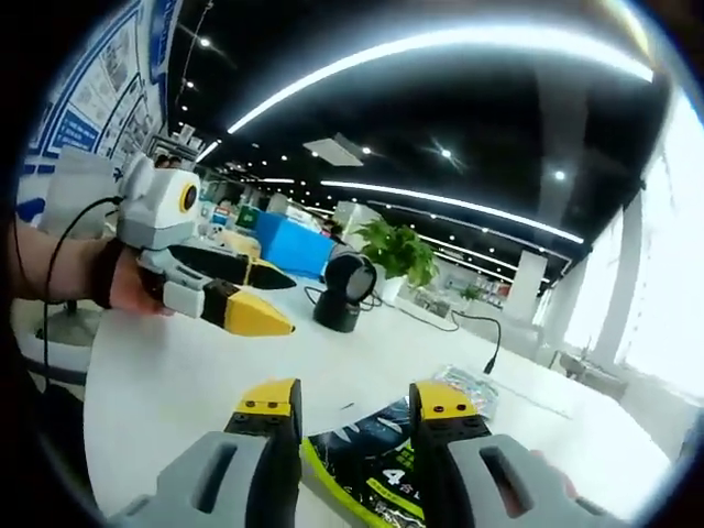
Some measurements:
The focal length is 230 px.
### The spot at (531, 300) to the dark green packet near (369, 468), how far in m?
5.66

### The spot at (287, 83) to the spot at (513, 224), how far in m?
4.71

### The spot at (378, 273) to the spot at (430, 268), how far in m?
0.21

